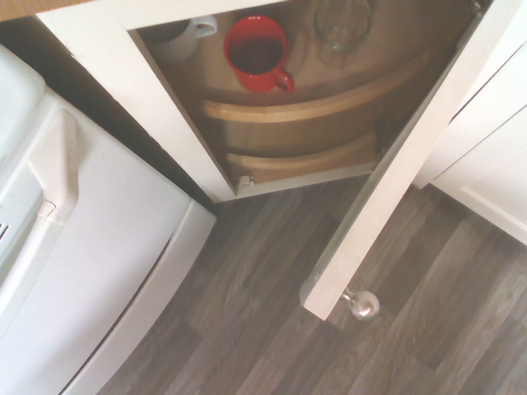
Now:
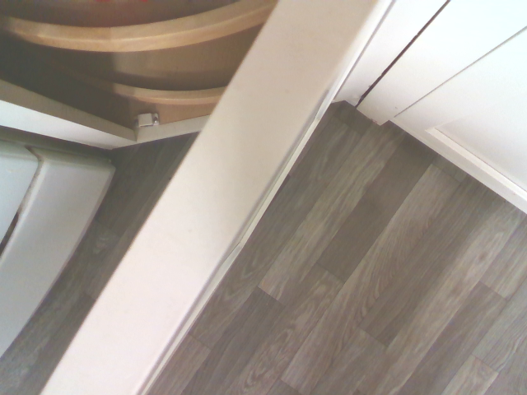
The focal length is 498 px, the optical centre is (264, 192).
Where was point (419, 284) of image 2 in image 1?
[459, 317]
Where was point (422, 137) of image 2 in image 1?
[455, 195]
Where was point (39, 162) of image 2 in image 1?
[189, 200]
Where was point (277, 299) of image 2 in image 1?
[341, 328]
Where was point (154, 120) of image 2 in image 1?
[250, 181]
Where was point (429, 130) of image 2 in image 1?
[462, 188]
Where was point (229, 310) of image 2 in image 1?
[301, 338]
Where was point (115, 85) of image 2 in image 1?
[228, 154]
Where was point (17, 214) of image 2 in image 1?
[171, 236]
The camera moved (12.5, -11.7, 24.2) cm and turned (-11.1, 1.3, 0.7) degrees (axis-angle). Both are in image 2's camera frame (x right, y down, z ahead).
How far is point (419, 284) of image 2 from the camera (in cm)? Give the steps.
In image 1: (459, 317)
Lens distortion: small
With the camera's turn undone = (459, 317) rotated by (11.1, -1.3, -0.7) degrees = (442, 215)
Shift in y = 215 - 284 = -69 px
Pixels from centre = 215 - 192 = 23 px
Depth = (focal length × move down - pixels from centre × move ahead) / shift = (498 × (-11.7) - 23 × 24.2) / (-69) = (-5826.6 - 556.6) / (-69) = -6383.2 / (-69) = 92.5 cm
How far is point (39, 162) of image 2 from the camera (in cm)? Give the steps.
In image 1: (189, 200)
Lens distortion: small
With the camera's turn undone = (189, 200) rotated by (11.1, -1.3, -0.7) degrees = (176, 103)
Shift in x = 176 - 39 = 137 px
Pixels from centre = 176 - 264 = -88 px
Depth = (focal length × move right - pixels from centre × move ahead) / shift = (498 × 12.5 - (-88) × 24.2) / 137 = (6225 - (-2129.6)) / 137 = 8354.6 / 137 = 61.0 cm
